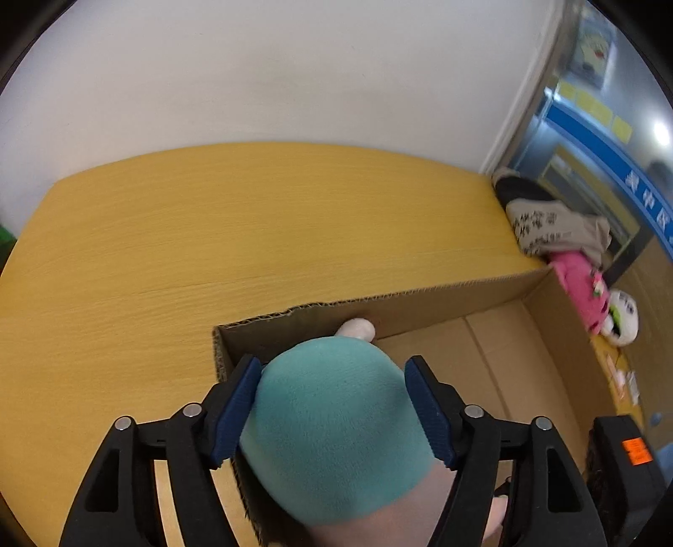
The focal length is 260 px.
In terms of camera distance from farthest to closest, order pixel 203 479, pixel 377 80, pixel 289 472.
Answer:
pixel 377 80, pixel 289 472, pixel 203 479

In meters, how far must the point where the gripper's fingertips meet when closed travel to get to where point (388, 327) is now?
0.109

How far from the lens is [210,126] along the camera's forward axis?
0.430 meters

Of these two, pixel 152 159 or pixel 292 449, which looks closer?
pixel 292 449

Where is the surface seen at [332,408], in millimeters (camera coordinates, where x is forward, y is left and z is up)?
(104, 0, -52)

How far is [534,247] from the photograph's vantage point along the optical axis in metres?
0.466

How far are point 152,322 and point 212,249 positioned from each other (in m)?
0.113

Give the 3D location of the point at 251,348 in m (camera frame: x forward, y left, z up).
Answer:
(0.162, 0.054, -0.039)

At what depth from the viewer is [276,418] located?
0.330 ft

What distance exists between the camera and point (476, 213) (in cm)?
52.5

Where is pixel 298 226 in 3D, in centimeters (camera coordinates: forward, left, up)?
(34.0, 4.7, 8.4)

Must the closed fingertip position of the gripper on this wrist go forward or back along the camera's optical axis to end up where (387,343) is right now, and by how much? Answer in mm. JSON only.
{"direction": "forward", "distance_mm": 117}

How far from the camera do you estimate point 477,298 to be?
26.3cm

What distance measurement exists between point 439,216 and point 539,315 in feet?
0.867

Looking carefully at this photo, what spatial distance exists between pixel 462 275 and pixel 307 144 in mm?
440

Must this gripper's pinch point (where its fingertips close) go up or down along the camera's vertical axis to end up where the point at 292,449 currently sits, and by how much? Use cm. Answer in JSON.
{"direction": "down", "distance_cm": 3.5}

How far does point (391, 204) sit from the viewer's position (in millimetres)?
436

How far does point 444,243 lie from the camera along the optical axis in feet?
1.319

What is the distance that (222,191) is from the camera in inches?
14.01

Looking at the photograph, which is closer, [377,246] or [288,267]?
[288,267]

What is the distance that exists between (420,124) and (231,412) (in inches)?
30.20

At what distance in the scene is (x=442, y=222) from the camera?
0.447 meters

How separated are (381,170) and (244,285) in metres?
0.418

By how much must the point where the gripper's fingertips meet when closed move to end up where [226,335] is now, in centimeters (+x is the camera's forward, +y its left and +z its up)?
(1.3, 6.3, 0.7)

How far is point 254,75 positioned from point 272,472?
0.603m

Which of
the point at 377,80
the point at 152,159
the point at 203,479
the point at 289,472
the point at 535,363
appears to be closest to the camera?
the point at 203,479

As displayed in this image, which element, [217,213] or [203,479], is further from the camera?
[217,213]
